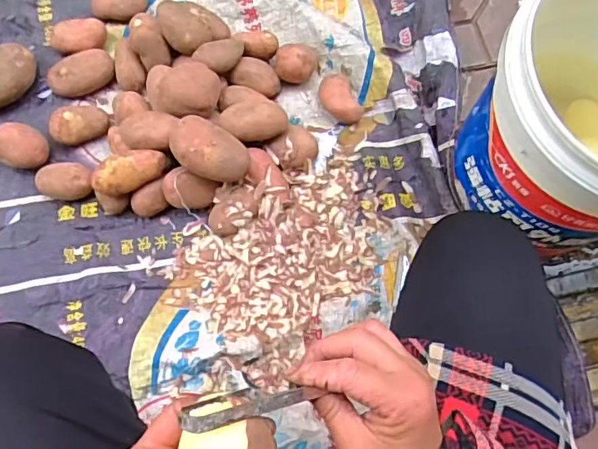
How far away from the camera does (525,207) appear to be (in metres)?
0.669

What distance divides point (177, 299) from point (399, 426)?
1.880 feet

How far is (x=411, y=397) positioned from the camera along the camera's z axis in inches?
12.23

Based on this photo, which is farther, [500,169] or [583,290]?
[583,290]

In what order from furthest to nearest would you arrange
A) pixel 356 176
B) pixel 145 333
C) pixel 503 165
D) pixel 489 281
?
1. pixel 356 176
2. pixel 145 333
3. pixel 503 165
4. pixel 489 281

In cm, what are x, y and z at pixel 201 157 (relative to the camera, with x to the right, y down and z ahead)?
(-14.6, -10.1, 77.9)

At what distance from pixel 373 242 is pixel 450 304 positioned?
0.345 metres

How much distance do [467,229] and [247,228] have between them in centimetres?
38.6

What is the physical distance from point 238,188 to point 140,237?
7.22 inches

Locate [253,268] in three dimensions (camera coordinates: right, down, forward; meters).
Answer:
(-0.071, 0.069, 0.823)

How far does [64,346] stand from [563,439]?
0.462 meters

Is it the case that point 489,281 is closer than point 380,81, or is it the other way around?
point 489,281

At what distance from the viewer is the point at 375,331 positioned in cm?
35.4

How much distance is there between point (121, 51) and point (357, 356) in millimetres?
751

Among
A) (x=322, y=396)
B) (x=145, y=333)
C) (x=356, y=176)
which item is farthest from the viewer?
(x=356, y=176)

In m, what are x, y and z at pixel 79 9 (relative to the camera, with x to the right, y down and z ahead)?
(-0.410, -0.401, 0.972)

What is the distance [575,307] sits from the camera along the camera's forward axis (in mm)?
842

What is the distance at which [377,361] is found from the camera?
1.098ft

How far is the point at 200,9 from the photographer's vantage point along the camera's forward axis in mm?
925

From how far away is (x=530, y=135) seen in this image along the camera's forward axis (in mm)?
562

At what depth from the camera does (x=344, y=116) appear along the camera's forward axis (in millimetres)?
894

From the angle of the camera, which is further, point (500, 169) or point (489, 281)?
point (500, 169)

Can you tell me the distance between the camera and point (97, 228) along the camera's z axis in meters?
0.857
